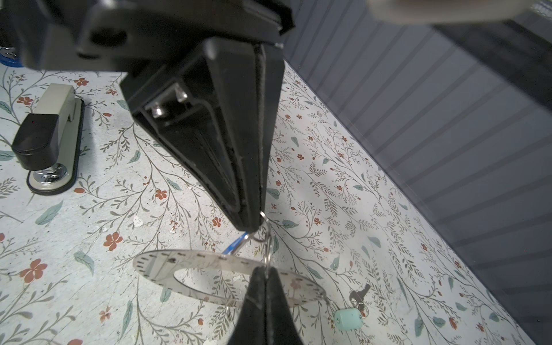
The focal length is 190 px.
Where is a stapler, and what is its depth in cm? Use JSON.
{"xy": [47, 140], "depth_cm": 20.8}
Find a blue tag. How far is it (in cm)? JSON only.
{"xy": [348, 318], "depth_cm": 27.8}
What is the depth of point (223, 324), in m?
0.23
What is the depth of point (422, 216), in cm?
49.3
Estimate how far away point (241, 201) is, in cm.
9.4
